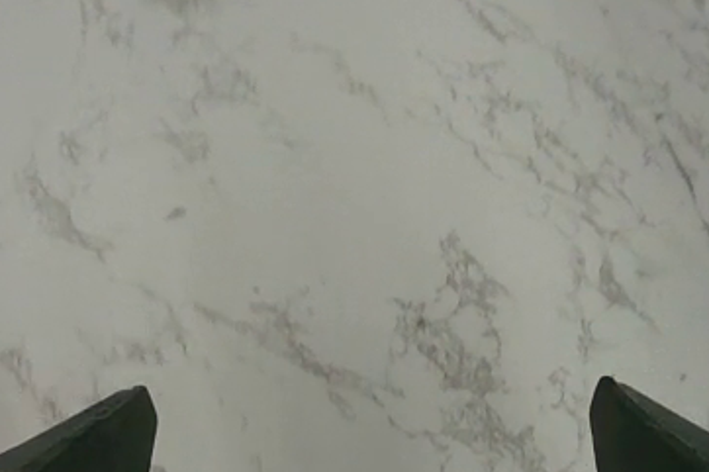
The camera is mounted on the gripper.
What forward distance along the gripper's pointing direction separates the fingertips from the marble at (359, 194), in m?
About 0.246 m along the axis.

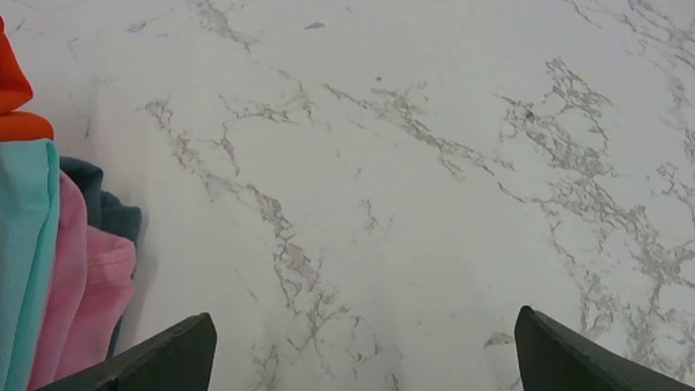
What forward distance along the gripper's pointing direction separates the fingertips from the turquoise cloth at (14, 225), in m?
About 0.035 m along the axis.

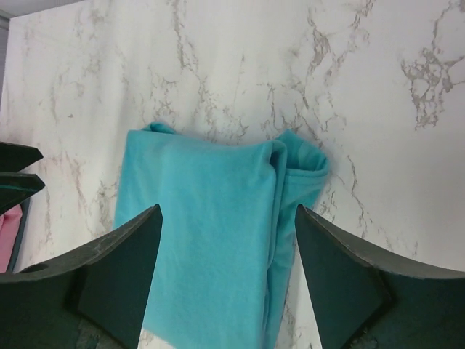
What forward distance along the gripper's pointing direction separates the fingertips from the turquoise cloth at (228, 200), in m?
About 0.049 m along the axis.

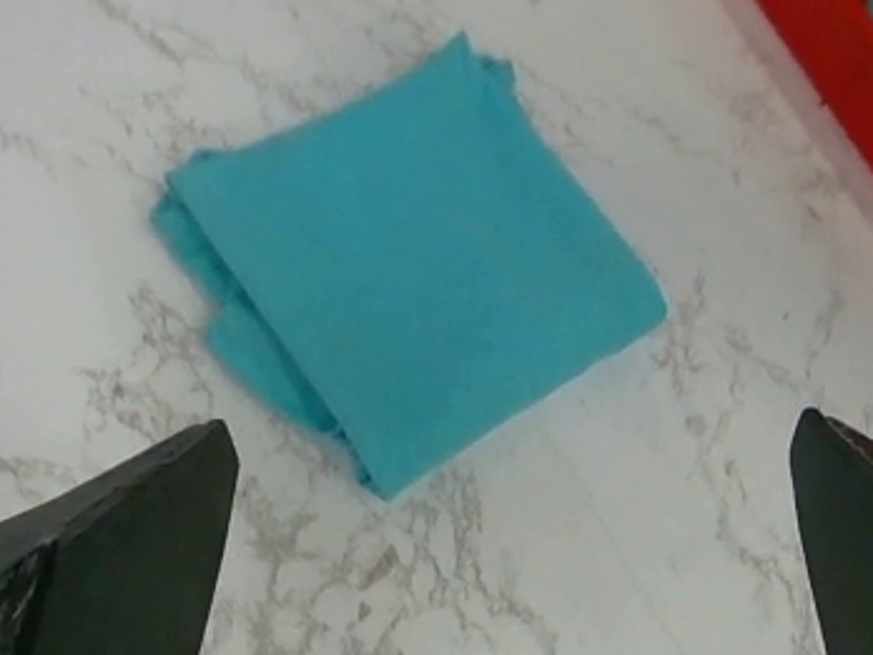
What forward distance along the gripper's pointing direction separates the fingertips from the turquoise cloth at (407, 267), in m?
About 0.266 m along the axis.

